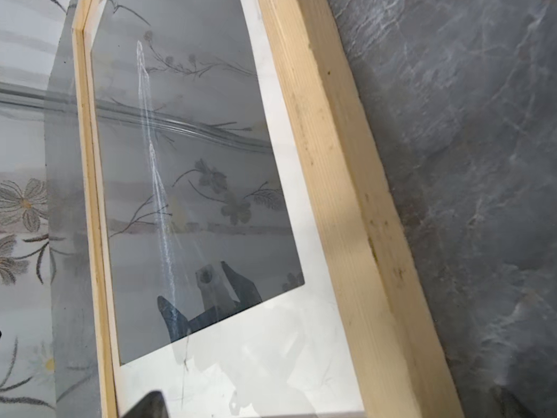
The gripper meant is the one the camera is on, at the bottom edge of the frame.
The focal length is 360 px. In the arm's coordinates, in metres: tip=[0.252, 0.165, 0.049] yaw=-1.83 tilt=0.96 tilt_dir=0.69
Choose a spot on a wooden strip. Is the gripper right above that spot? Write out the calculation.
Wooden strip: pixel (415, 413)
Going straight down, the gripper lands at: (375, 387)
Gap right in the image ≈ 0.013 m
Gap up in the image ≈ -0.003 m
Image right, in the arm's axes = (cos(yaw), sin(yaw)) = (cos(-1.83), sin(-1.83)) = (-0.256, -0.967)
Image up, in the arm's axes = (-sin(yaw), cos(yaw)) = (0.967, -0.256)
Move = gap right × image right + gap up × image up = 0.013 × (-0.256, -0.967) + (-0.003) × (0.967, -0.256) = (-0.006, -0.012) m
Target = tip + move = (0.252, 0.165) + (-0.006, -0.012) = (0.246, 0.153) m
Distance to move = √((-0.006)² + (-0.012)²) = 0.013 m
Lined up (within 0.02 m)? 0.013 < 0.02, so yes
